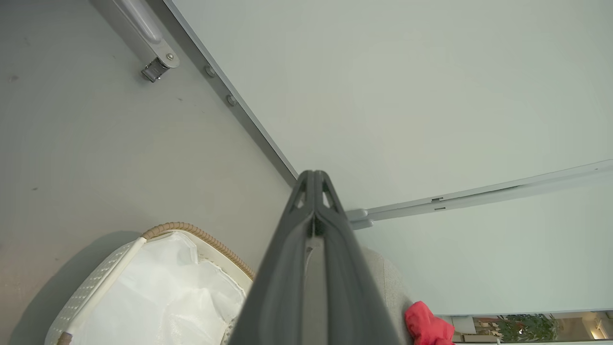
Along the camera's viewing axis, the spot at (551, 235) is 76.6 centimeters out.
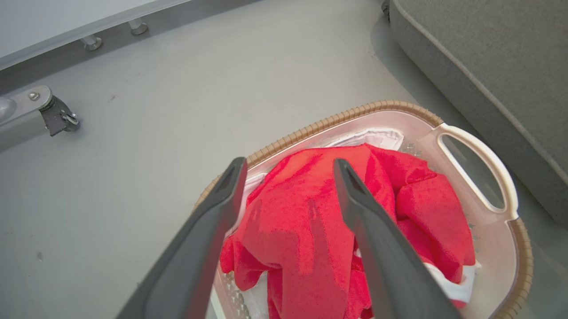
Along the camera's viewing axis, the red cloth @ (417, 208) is 21.8 centimeters out.
